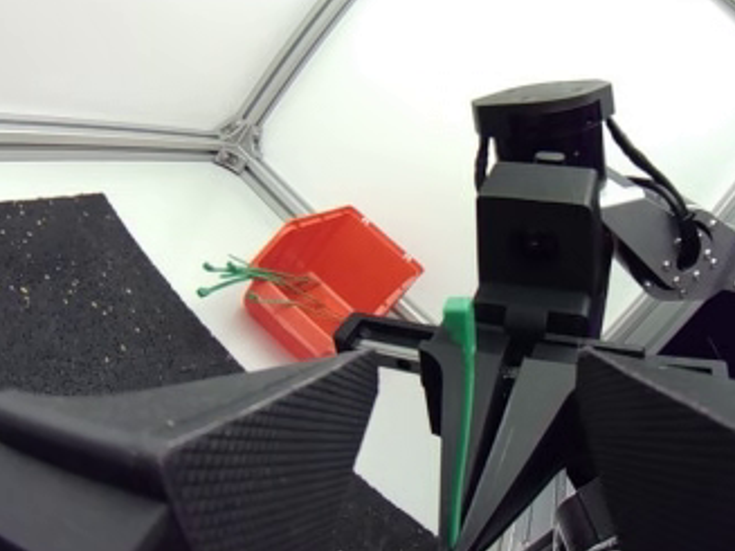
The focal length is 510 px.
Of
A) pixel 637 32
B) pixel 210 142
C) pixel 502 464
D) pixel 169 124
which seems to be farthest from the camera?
pixel 210 142

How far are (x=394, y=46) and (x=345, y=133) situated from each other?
0.549ft

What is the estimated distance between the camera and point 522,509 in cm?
14.6

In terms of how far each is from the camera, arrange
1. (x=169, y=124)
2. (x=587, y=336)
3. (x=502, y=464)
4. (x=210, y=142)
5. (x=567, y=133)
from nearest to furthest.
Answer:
(x=502, y=464), (x=587, y=336), (x=567, y=133), (x=169, y=124), (x=210, y=142)

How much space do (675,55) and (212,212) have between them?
738 mm

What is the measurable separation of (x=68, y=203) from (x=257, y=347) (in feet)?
0.87

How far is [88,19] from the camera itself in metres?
0.48

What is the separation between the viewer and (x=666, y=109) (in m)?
0.64

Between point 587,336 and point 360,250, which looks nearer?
point 587,336

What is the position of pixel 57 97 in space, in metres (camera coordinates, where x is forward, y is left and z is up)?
(0.528, 0.402, 0.202)

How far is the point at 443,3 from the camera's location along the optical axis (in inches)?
28.77

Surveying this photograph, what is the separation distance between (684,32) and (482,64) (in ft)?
1.08

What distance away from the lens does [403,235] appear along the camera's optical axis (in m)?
0.83

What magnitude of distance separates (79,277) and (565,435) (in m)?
0.44

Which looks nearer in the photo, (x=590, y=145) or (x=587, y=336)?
(x=587, y=336)

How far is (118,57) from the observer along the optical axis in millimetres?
564

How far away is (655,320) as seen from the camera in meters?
0.67

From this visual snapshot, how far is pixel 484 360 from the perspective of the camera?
0.17 m

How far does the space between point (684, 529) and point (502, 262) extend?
0.14m

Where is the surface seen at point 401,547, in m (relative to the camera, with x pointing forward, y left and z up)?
(0.424, -0.019, -0.251)

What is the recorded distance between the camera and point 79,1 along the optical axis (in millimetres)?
448

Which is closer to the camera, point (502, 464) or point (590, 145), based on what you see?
point (502, 464)

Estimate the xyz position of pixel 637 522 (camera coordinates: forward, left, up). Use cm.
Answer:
(7.4, -4.5, -4.6)
